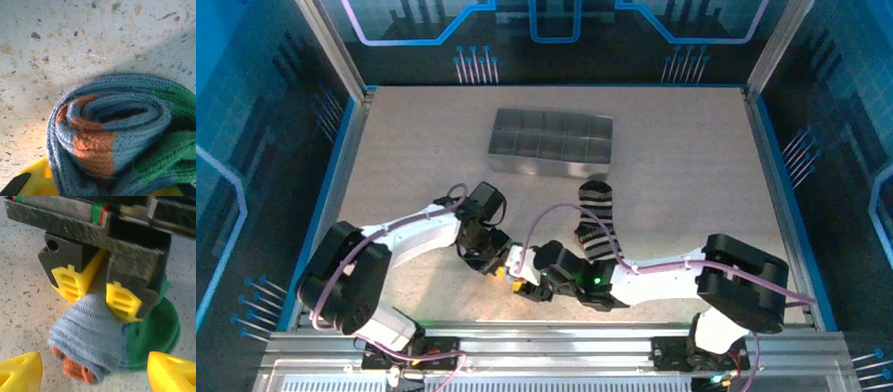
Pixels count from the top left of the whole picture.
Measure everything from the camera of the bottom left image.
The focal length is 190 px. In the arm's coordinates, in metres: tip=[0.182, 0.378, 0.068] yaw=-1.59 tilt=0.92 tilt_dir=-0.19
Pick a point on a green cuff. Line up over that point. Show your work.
Green cuff: at (153, 334)
Where the gripper would land: (87, 364)
Error right in the picture: about 0.066 m
Error up in the picture: about 0.028 m
Picture right, in the arm's axes = (cos(yaw), sin(yaw)) = (cos(-1.59), sin(-1.59)) = (-0.019, -1.000)
Picture up, in the arm's axes = (-sin(yaw), cos(yaw)) = (1.000, -0.019)
Move = error right * picture right + error up * picture up = 0.066 * (-0.019, -1.000) + 0.028 * (1.000, -0.019) = (0.027, -0.067) m
New position = tip + move = (0.182, 0.378) + (0.027, -0.067) = (0.209, 0.311) m
Length of the move = sqrt(0.027^2 + (-0.067)^2) = 0.072 m
Lined up before the move (within 0.02 m)? 0.072 >= 0.02, so no
